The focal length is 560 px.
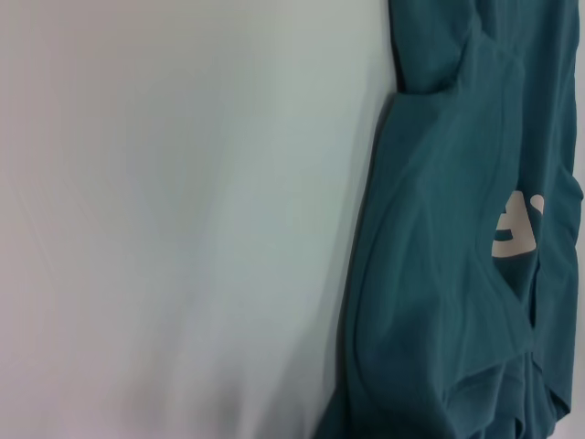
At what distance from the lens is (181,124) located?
15.7 centimetres

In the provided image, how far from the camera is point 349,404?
9.12 inches

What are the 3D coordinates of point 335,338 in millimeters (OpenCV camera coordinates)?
(19, 46, 223)

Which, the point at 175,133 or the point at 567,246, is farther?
the point at 567,246

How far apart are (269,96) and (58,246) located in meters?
0.09

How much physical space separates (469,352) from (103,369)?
0.754 ft

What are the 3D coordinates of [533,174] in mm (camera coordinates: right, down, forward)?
(177, -35, 404)

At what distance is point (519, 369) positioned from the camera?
37.9 centimetres

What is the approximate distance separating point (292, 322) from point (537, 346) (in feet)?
1.09

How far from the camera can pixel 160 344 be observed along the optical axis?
0.15m

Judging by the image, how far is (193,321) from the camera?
160 millimetres

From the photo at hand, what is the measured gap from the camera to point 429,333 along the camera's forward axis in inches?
9.40

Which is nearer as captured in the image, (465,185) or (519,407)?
(465,185)

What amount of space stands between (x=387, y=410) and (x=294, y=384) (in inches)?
1.96

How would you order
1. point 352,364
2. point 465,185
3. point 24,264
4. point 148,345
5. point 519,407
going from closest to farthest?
point 24,264 < point 148,345 < point 352,364 < point 465,185 < point 519,407

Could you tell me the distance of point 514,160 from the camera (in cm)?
34.6

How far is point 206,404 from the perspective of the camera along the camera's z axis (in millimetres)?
165

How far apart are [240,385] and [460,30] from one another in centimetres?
19.0

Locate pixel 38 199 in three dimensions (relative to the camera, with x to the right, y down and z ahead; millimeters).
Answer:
(-54, -5, 123)

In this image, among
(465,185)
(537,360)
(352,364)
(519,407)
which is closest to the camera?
(352,364)

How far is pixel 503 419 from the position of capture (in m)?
0.36

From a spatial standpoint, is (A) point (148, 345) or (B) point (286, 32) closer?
(A) point (148, 345)

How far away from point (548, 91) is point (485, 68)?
19.4cm
